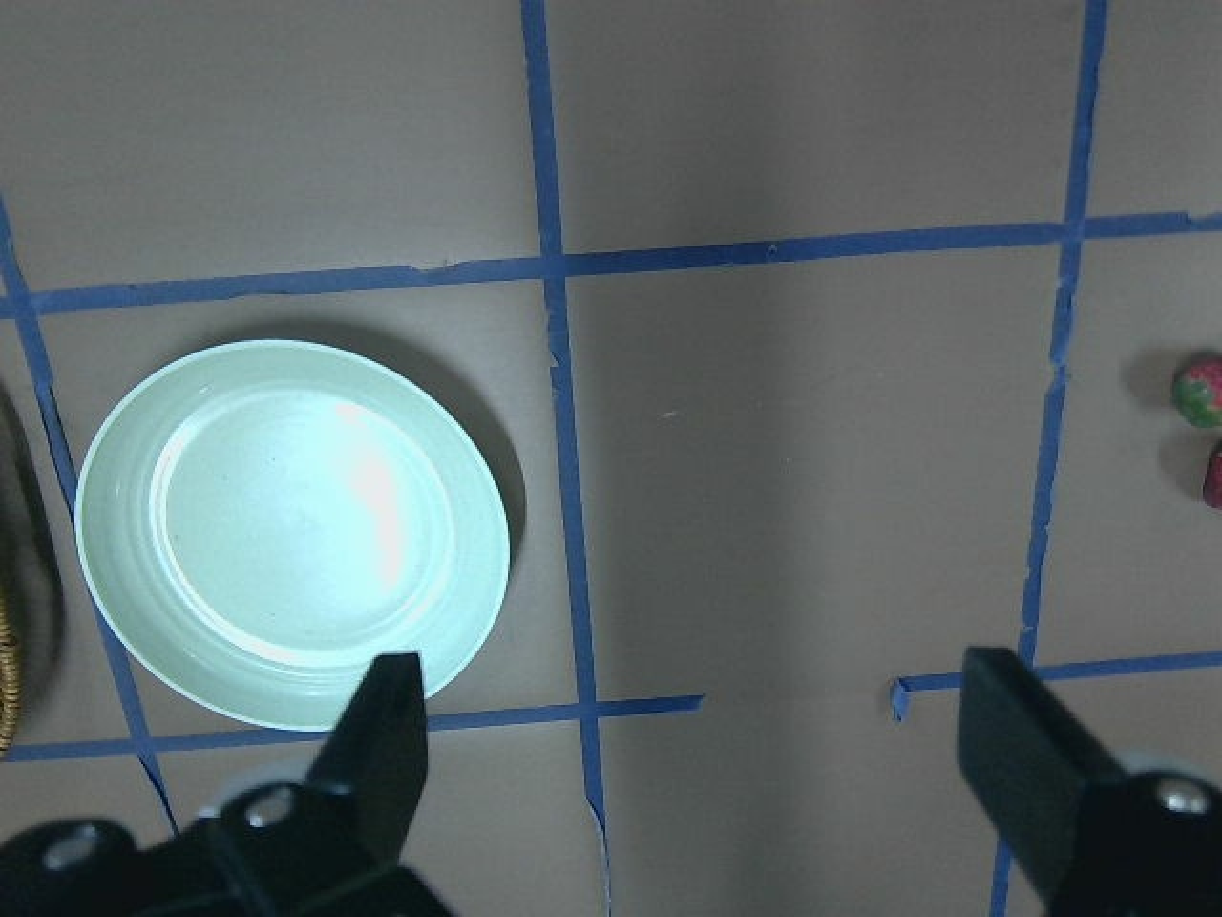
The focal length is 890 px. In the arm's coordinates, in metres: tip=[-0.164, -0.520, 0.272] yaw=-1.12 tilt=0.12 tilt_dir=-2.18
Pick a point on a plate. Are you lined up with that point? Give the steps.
Plate: at (291, 516)
Where the gripper would land: (626, 360)
Gap right in the picture: about -0.162 m
Gap up in the picture: about -0.071 m
Picture right, in the arm's axes = (cos(yaw), sin(yaw)) = (cos(-1.12), sin(-1.12)) = (0.436, -0.900)
Picture up, in the arm's axes = (-sin(yaw), cos(yaw)) = (0.900, 0.436)
Move = gap right * picture right + gap up * picture up = -0.162 * (0.436, -0.900) + (-0.071) * (0.900, 0.436) = (-0.135, 0.115) m
Goal = tip + move = (-0.164, -0.520) + (-0.135, 0.115) = (-0.299, -0.405) m
Distance to move = sqrt((-0.135)^2 + 0.115^2) = 0.177 m
Lined up (within 0.02 m)? 0.177 >= 0.02, so no
